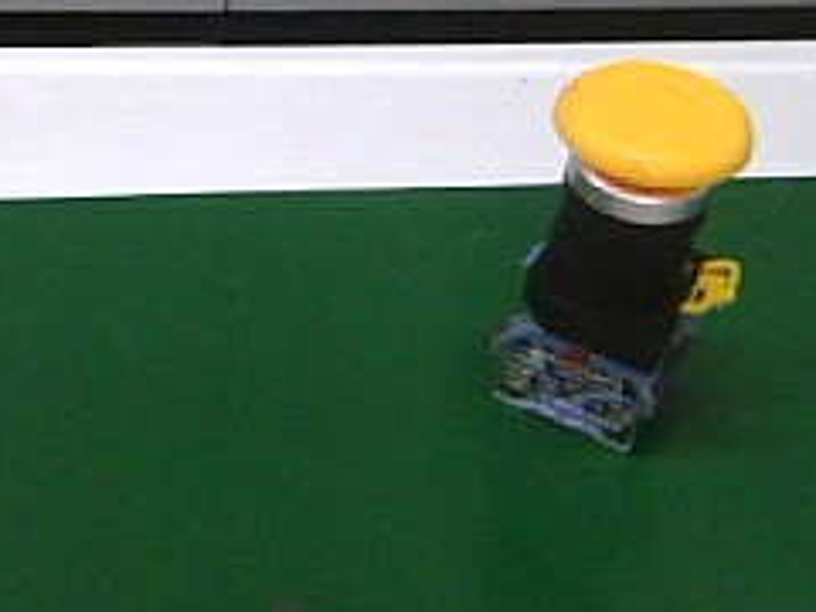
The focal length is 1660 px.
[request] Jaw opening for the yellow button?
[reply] 3.6cm
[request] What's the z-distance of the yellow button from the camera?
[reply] 32.2cm
